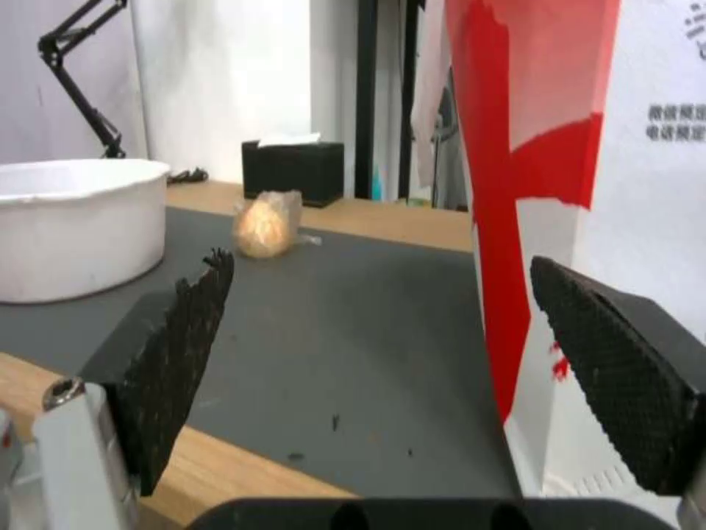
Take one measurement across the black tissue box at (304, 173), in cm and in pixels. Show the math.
True size ≈ 22.5 cm
Edges: (243, 172), (343, 175)
Size in pixels = √((343 - 243)² + (175 - 172)²) = 100 px
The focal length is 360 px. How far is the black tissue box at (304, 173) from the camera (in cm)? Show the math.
Distance from the camera = focal length × true size / size in pixels = 360 × 22.5 / 100 = 81.0 cm
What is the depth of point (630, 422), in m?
0.081
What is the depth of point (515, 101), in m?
0.198
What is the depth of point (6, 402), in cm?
28.4
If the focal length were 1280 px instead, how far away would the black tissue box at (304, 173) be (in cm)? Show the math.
Distance from the camera = focal length × true size / size in pixels = 1280 × 22.5 / 100 = 288.0 cm
